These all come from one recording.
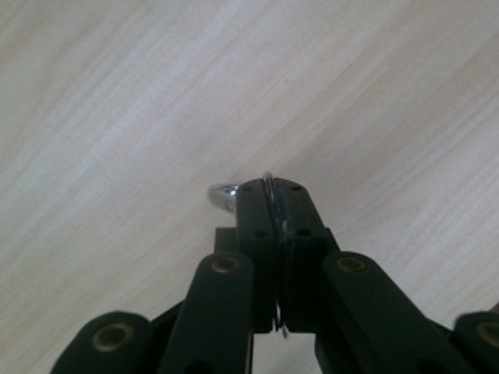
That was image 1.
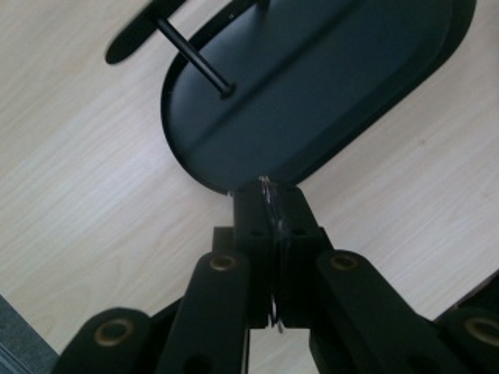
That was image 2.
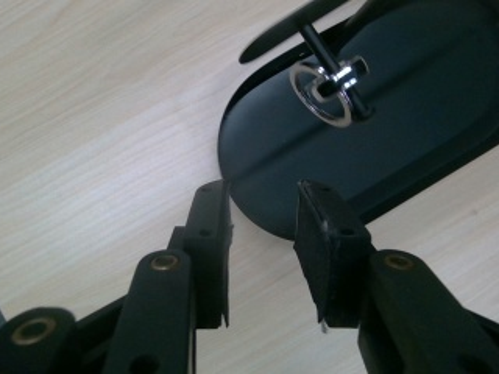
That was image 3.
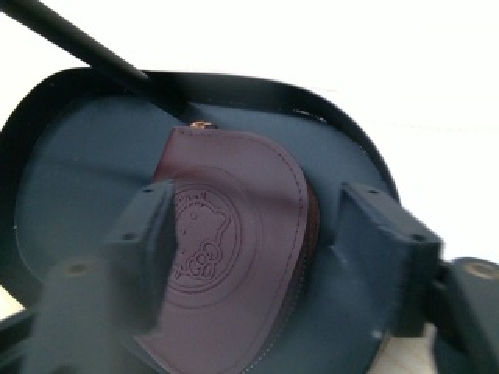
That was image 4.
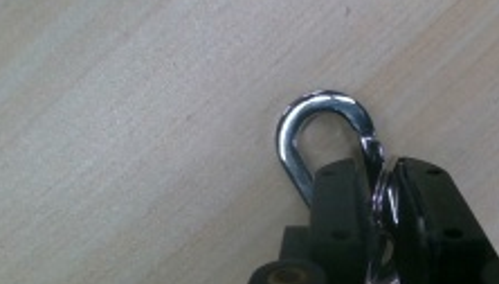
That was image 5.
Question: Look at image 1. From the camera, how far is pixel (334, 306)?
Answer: It's roughly 6.7 centimetres from the lens.

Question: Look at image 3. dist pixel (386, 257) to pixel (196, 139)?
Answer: They're about 23.9 centimetres apart.

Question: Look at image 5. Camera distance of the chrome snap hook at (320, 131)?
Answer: The camera is 11.7 centimetres from the chrome snap hook at (320, 131).

